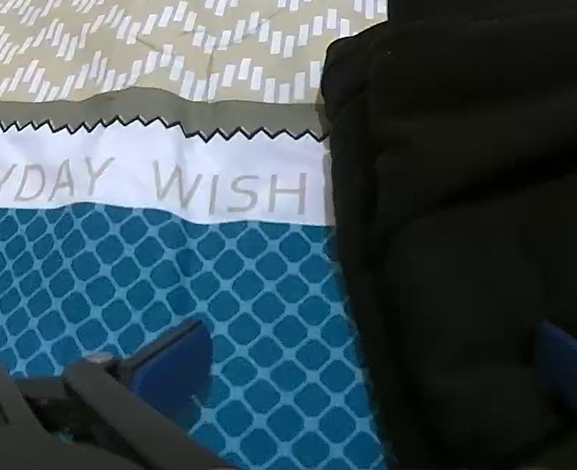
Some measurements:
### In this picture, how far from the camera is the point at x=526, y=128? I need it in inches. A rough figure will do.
It's 5 inches away.

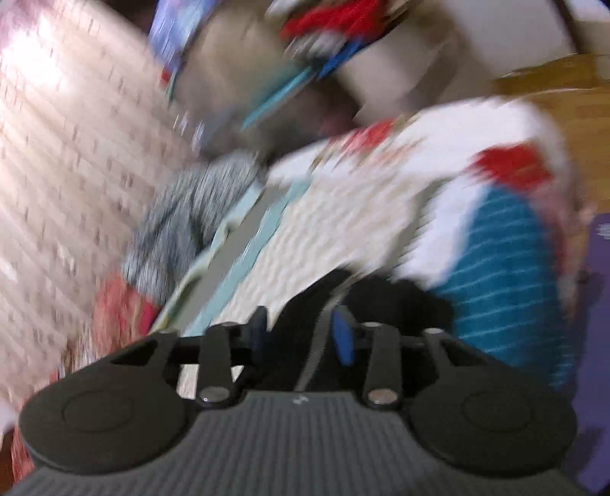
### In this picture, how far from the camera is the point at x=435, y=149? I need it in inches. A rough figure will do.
It's 12 inches away.

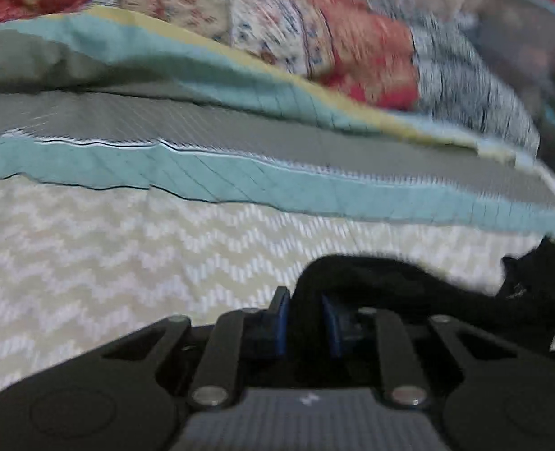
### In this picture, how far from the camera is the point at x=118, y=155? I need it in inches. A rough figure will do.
It's 14 inches away.

